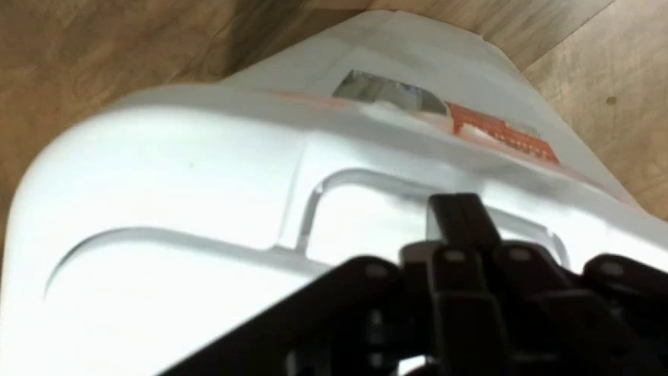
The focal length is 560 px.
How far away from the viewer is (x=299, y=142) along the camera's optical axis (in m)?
0.177

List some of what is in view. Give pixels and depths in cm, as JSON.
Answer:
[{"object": "rounded white button", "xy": [353, 222], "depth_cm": 17.6}]

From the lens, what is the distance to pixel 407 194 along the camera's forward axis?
6.97 inches

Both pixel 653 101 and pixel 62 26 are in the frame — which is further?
pixel 62 26

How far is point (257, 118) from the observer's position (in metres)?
0.183

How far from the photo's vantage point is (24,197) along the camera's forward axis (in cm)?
20.1

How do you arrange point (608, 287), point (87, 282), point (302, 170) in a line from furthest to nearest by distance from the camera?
1. point (87, 282)
2. point (302, 170)
3. point (608, 287)

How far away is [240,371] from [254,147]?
3.83 inches

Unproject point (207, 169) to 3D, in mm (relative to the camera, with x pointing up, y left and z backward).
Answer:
(6, 40, -181)

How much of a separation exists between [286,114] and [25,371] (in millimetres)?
143

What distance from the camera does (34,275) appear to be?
7.99 inches

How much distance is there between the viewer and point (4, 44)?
2.709ft

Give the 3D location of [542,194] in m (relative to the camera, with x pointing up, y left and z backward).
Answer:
(-0.002, -0.067, -0.177)

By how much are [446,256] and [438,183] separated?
5.5 cm

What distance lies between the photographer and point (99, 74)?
2.684 feet

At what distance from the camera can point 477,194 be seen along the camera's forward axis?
6.50 inches

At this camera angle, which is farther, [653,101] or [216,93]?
[653,101]

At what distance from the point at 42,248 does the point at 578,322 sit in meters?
0.176
